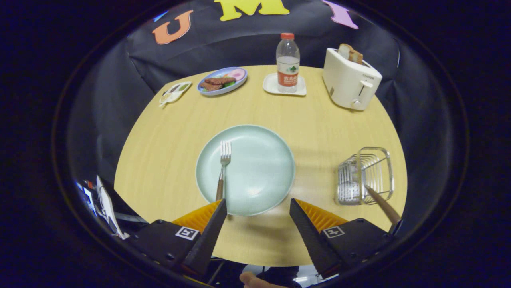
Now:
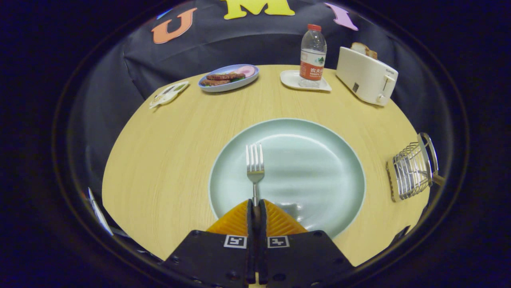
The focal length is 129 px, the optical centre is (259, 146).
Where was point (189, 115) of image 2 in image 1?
[190, 115]
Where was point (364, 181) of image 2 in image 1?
[294, 177]
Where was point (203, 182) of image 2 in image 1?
[194, 164]
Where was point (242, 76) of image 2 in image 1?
[233, 80]
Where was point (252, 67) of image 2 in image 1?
[243, 70]
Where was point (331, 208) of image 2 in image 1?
[267, 191]
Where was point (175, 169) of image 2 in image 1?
[178, 155]
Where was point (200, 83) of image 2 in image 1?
[199, 86]
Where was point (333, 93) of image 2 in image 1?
[308, 97]
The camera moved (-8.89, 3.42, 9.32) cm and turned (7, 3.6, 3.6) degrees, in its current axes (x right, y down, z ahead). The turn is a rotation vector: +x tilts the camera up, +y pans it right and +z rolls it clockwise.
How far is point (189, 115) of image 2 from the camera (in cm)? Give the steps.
In image 1: (190, 115)
Lens distortion: too large to triangulate
Depth by eye ≈ 29.1 cm
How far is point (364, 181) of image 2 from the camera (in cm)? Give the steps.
In image 1: (294, 177)
Lens distortion: too large to triangulate
Depth by eye ≈ 12.6 cm
